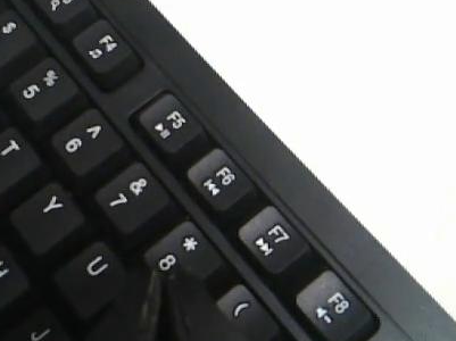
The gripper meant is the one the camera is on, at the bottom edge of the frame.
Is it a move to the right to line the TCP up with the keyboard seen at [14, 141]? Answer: No
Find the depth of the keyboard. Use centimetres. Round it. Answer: 14 centimetres
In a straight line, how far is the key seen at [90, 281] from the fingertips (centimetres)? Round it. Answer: 2 centimetres
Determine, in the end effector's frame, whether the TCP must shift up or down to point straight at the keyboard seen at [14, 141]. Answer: Up
